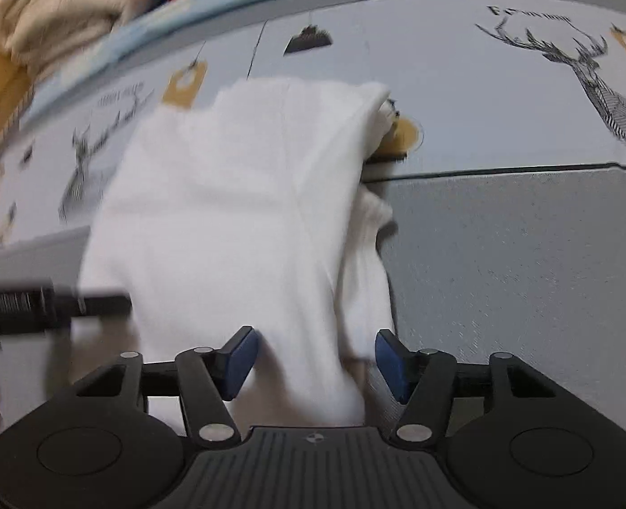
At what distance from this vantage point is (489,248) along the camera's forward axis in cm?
19.0

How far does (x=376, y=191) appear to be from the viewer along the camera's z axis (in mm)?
228

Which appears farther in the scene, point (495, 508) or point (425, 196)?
point (425, 196)

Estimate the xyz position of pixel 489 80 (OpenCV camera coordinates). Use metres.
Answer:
(0.161, -0.160, 0.246)

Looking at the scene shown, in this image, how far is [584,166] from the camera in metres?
0.189

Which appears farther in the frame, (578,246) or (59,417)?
(578,246)

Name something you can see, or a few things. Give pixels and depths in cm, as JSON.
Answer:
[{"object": "white garment", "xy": [239, 207], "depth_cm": 19.8}]

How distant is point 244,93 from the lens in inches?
9.26

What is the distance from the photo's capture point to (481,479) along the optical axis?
0.041m

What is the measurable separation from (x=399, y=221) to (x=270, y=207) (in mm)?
85

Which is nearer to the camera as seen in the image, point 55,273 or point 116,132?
point 55,273

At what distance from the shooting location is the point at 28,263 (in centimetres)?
34.0

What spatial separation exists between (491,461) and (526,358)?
0.480 ft

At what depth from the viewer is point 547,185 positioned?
0.635 feet

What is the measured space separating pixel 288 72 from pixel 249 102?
4.88 inches

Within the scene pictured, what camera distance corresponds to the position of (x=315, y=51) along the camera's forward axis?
0.329 metres

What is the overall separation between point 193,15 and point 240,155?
0.484 meters

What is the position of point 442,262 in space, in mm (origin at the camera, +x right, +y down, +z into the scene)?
(79, 5, 195)
